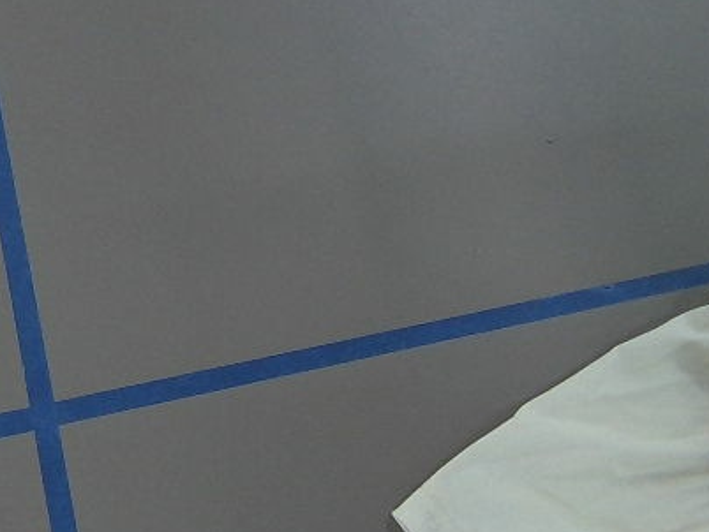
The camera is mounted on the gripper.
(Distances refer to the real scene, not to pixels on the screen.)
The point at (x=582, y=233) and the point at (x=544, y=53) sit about 94 mm from each other.
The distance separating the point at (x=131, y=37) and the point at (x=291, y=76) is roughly 76 mm.
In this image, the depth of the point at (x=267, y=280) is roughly 365 mm.
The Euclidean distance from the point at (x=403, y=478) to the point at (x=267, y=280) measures 106 mm.
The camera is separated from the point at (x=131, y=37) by 375 mm.
